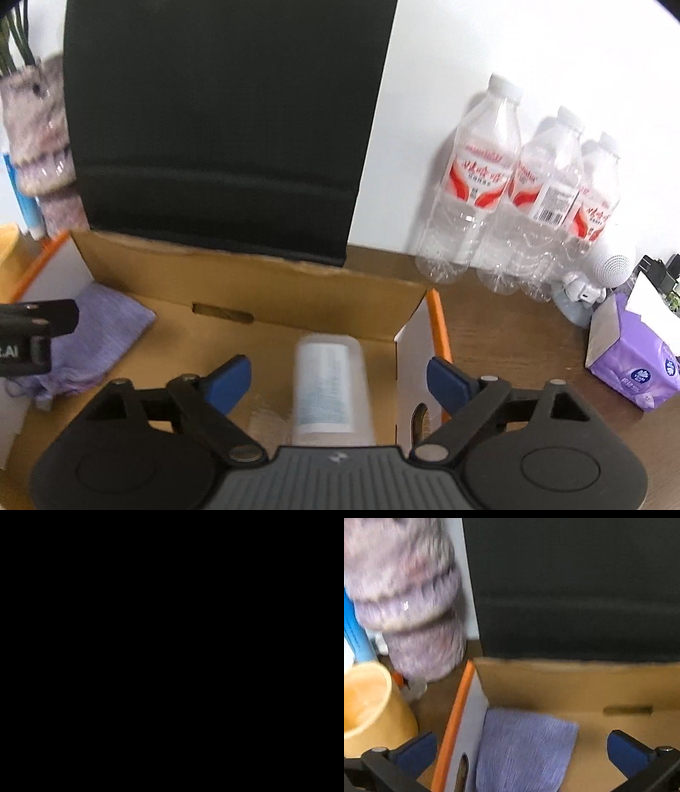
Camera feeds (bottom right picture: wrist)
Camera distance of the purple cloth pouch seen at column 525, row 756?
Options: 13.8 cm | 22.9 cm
22.9 cm
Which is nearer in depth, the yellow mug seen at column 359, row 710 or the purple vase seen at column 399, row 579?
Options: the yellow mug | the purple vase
the purple vase
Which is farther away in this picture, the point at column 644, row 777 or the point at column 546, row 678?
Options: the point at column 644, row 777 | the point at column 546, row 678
the point at column 546, row 678
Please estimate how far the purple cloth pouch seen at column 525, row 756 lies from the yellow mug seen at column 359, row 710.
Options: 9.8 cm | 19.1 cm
19.1 cm
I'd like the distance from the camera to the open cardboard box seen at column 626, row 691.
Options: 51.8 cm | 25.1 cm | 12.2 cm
25.1 cm
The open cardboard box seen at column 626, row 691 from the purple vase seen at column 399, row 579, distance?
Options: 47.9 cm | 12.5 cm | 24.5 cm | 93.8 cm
24.5 cm
